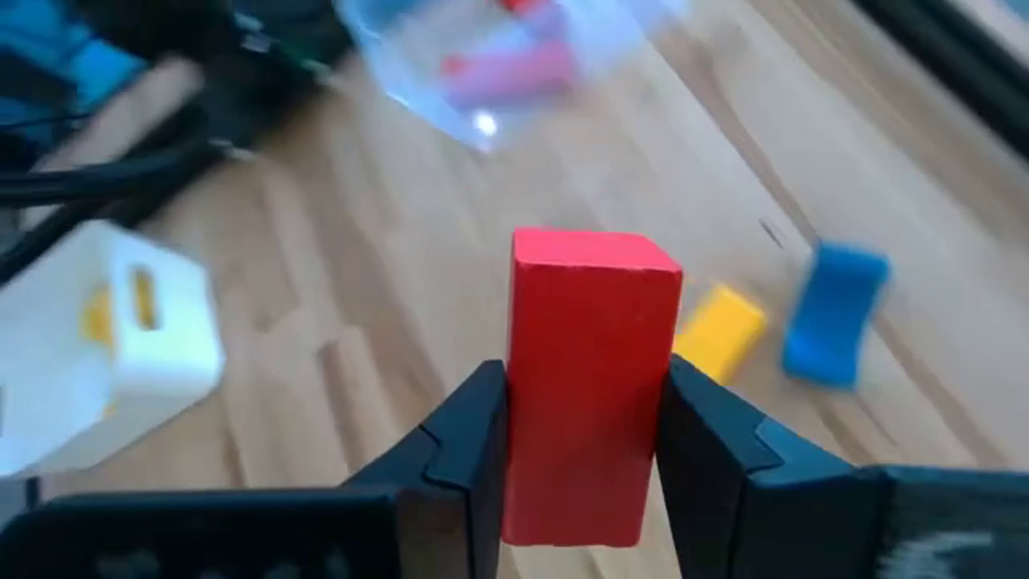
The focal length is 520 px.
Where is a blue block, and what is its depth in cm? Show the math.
Location: (852, 271)
Edge pixels: (813, 380), (854, 248)
Size in pixels = √((854 − 813)² + (380 − 248)²) = 138 px
Actual size ≈ 6.4 cm
Distance from the camera = focal length × actual size / size in pixels = 520 × 6.4 / 138 = 24.1 cm
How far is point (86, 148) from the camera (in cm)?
57.0
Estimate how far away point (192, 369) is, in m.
0.388
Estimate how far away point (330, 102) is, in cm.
43.8
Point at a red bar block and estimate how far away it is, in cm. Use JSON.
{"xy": [595, 280], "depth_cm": 9.1}
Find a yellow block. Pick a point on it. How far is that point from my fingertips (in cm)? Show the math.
Where the fingertips would meet: at (575, 379), depth ≈ 10.9 cm
Yellow block: at (724, 330), depth ≈ 26.5 cm
Forward = object depth − fingertip depth = 26.5 − 10.9 = 15.6 cm
Right of the fingertips ≈ 9.1 cm
Down from the fingertips ≈ 0.2 cm
Total distance = √(forward² + right² + down²) = √(15.6² + 9.1² + 0.2²) = 18.1 cm
